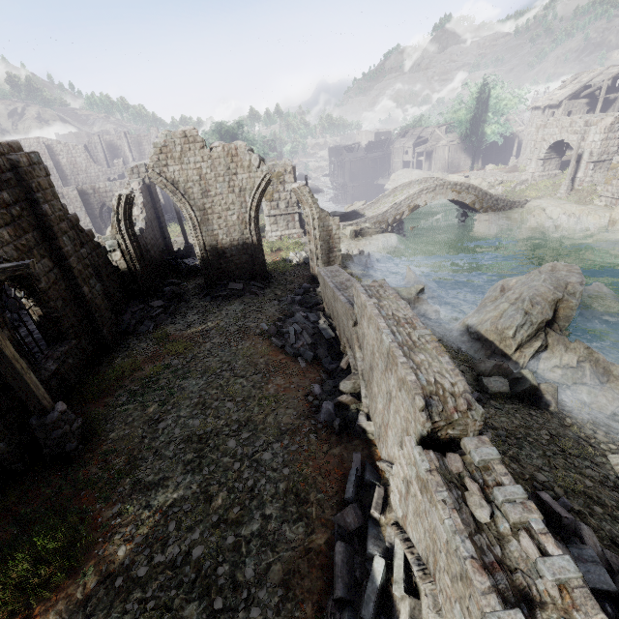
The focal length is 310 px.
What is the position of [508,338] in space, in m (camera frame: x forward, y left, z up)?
(11.03, -7.08, -1.05)

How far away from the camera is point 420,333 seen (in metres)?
5.53

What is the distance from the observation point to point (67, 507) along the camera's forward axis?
634cm

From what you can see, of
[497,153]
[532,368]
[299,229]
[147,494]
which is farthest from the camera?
[497,153]

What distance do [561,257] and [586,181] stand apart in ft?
47.6

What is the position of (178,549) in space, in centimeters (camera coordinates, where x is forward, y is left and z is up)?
(529, 224, -411)

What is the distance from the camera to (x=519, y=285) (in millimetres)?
13859

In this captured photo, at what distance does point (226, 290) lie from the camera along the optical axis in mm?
16156

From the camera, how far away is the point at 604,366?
1010 centimetres

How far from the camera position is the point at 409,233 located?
3167 cm

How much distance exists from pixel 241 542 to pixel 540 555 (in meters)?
4.51

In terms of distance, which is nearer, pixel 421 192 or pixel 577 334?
pixel 577 334

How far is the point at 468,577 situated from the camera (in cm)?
257

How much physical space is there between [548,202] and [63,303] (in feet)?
126

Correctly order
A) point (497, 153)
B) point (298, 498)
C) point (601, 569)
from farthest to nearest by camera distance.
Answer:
1. point (497, 153)
2. point (298, 498)
3. point (601, 569)

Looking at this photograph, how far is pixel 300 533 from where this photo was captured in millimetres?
5312

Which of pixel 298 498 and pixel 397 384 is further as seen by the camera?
pixel 298 498

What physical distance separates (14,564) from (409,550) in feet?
22.2

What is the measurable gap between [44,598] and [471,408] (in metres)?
7.25

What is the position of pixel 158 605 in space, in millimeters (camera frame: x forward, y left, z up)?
(4664, 2281, -4467)

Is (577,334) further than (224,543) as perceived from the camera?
Yes

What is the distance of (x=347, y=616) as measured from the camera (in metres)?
4.07

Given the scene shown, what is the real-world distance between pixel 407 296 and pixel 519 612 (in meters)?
15.4
